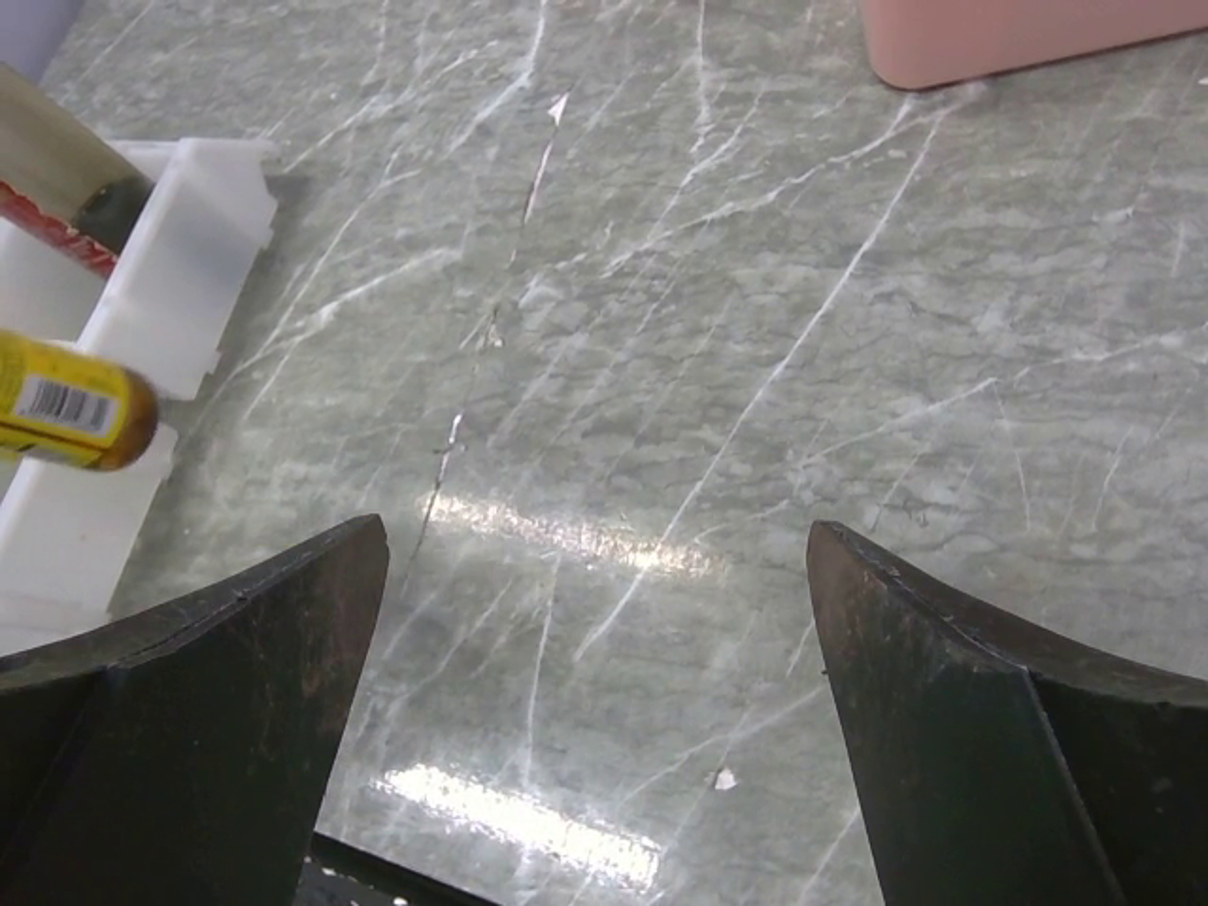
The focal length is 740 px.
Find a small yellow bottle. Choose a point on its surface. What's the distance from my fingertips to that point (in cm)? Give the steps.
Where the fingertips would meet: pixel (592, 542), depth ≈ 14.9 cm
Small yellow bottle: pixel (78, 410), depth ≈ 27.5 cm
Ahead = object depth - fingertip depth = 27.5 - 14.9 = 12.6 cm
Right of the fingertips ≈ -19.7 cm
Down from the fingertips ≈ -3.3 cm
Total distance = sqrt(ahead^2 + right^2 + down^2) = sqrt(12.6^2 + (-19.7)^2 + (-3.3)^2) = 23.6 cm
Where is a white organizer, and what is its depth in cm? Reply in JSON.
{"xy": [153, 319], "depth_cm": 41.0}
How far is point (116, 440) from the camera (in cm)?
28.7
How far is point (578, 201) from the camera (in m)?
0.425
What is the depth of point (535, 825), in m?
0.315
